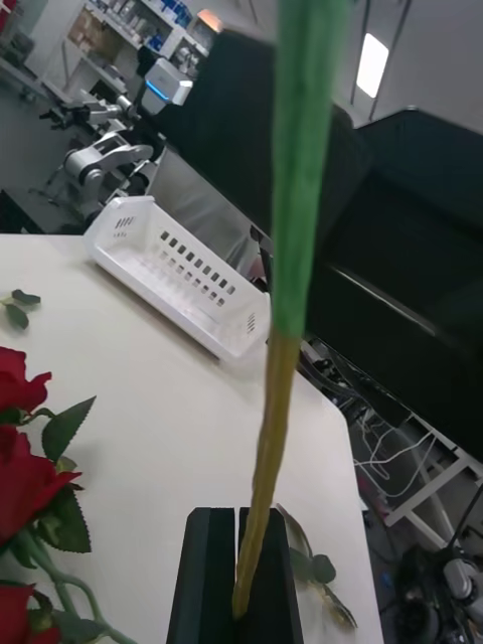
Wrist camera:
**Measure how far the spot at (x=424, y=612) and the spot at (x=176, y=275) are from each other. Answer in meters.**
The distance is about 1.887 m.

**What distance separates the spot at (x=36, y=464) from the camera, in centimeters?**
About 24.5 cm.

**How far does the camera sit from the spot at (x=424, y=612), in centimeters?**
Roughly 173.6 cm from the viewpoint.

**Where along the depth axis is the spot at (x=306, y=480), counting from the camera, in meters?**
0.627 m.

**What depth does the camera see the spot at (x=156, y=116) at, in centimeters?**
Approximately 207.2 cm.

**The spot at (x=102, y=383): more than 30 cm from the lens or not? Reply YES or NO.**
YES

